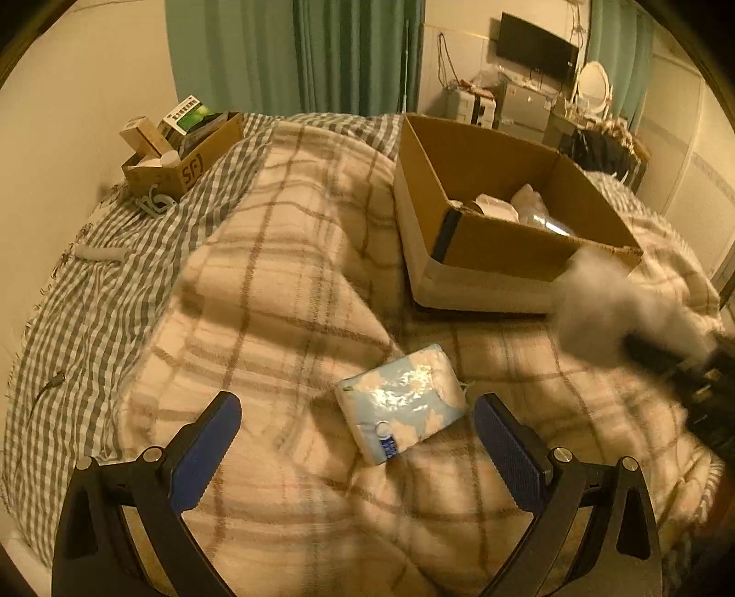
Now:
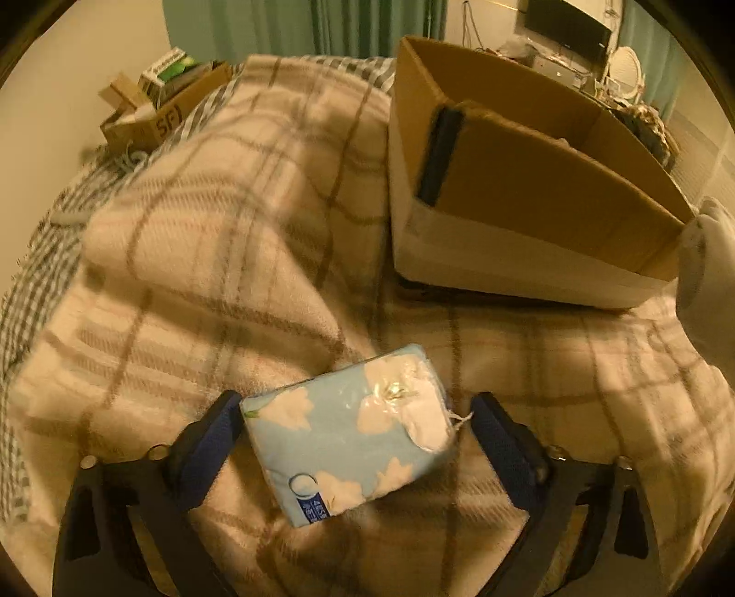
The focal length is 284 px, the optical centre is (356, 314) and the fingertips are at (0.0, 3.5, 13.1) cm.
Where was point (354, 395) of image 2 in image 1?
[406, 373]
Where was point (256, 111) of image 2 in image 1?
[291, 177]
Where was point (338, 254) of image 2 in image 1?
[375, 291]
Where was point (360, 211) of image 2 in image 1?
[382, 259]
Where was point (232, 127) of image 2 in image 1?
[285, 194]
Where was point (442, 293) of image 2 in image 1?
[445, 314]
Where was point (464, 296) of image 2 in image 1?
[461, 314]
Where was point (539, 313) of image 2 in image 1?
[513, 322]
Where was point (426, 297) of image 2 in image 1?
[434, 317]
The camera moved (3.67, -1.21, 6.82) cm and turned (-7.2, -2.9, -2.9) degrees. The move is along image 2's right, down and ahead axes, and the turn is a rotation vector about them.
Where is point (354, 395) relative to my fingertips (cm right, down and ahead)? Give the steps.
In image 1: (406, 373)
Lens distortion: small
Without the rotation = (406, 373) rotated by (7.2, 2.9, 2.9) degrees = (418, 340)
Disparity in x = 418 - 354 = 64 px
Pixels from centre = 418 - 356 = 62 px
Depth = (focal length * move right - pixels from centre * move ahead) / disparity = (284 * 3.67 - 62 * 6.82) / 64 = (1042.28 - 422.84) / 64 = 619.44 / 64 = 9.7 cm
Right of the camera = (x - centre x) * depth / focal length = (354 - 356) * 9.7 / 284 = -0.1 cm
Down from the camera = (y - centre y) * depth / focal length = (395 - 314) * 9.7 / 284 = 2.8 cm
From the fingertips = (right, down, depth) - fingertips = (-0.1, 2.8, 9.7) - (0.0, 3.5, 13.1) = (-0.1, -0.7, -3.4) cm
Between the fingers? maybe
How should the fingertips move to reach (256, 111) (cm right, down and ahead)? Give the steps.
In image 1: (291, 177)
Lens distortion: too large to triangulate
Depth by eye: about 17.0 cm
Right of the camera: about -7.9 cm
Down from the camera: about -15.9 cm
From the fingertips = (right, down, depth) - fingertips = (-7.9, -15.9, 17.0) - (0.0, 3.5, 13.1) = (-7.9, -19.4, 3.9) cm
Between the fingers? no
